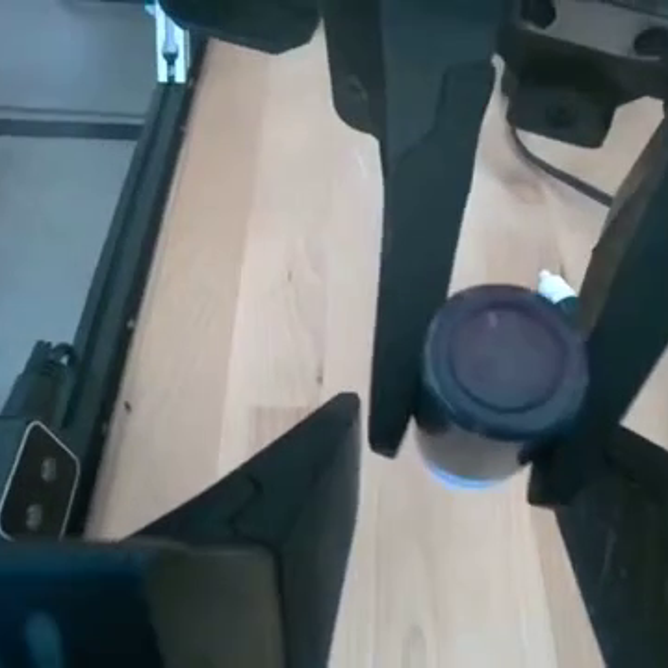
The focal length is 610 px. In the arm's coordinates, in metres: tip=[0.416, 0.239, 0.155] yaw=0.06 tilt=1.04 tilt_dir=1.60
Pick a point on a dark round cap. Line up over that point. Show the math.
Dark round cap: at (500, 357)
Spot straight below the gripper: (454, 434)
Error right in the picture ≈ 0.002 m
Error up in the picture ≈ -0.007 m (as if seen from straight overhead; perspective puts the point's pixel above the landing spot)
Picture right, in the arm's axes = (cos(yaw), sin(yaw)) = (cos(0.06), sin(0.06)) = (0.998, 0.060)
Picture up, in the arm's axes = (-sin(yaw), cos(yaw)) = (-0.060, 0.998)
Move = error right × picture right + error up × picture up = 0.002 × (0.998, 0.060) + (-0.007) × (-0.060, 0.998) = (0.002, -0.007) m
Goal = tip + move = (0.416, 0.239) + (0.002, -0.007) = (0.418, 0.232) m
Length of the move = √(0.002² + (-0.007)²) = 0.007 m
Lined up already (within 0.02 m)? 0.007 < 0.02, so yes
